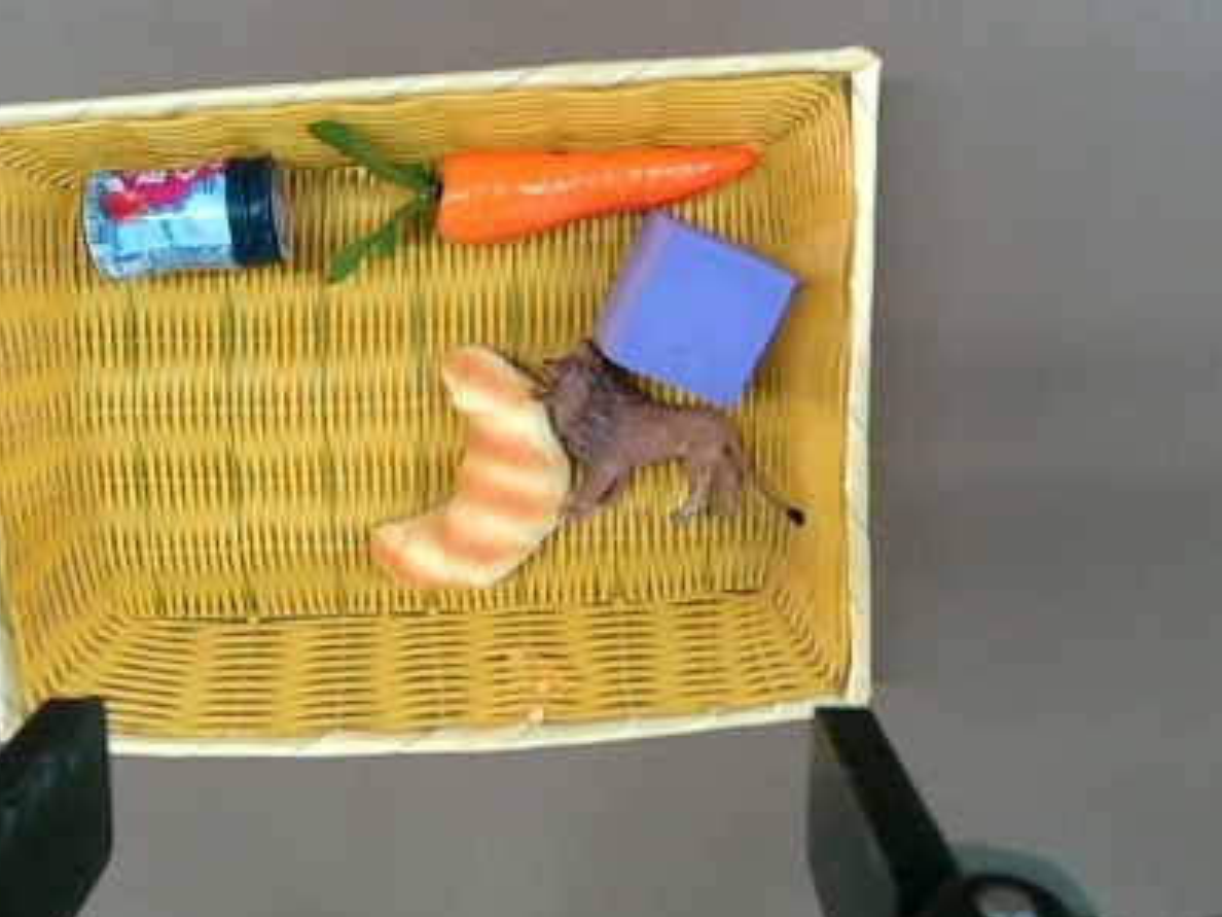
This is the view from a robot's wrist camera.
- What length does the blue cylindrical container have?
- About 0.084 metres, I think.
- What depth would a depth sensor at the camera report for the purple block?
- Maybe 0.494 metres.
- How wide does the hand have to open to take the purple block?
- I'd estimate 0.067 metres.
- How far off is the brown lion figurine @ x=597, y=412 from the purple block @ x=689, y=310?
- approx 0.069 metres
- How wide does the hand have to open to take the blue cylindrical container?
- Around 0.042 metres, I'd say.
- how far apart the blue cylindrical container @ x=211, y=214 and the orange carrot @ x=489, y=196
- About 0.115 metres, straight-line.
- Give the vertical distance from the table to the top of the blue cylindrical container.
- It reaches 0.054 metres.
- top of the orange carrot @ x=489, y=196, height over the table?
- It reaches 0.043 metres.
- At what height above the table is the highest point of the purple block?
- Its top is 0.063 metres up.
